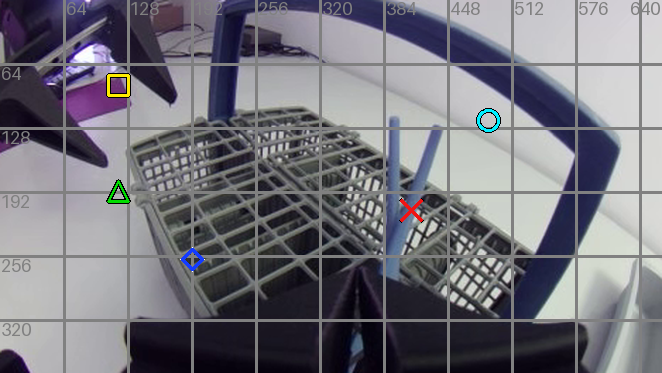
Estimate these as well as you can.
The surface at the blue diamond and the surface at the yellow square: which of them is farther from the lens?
the surface at the yellow square
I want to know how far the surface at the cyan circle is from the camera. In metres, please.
0.593 m
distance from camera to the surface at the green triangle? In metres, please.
0.320 m
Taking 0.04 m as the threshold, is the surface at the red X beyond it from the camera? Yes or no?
yes
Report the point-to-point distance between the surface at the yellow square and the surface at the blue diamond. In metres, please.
0.698 m
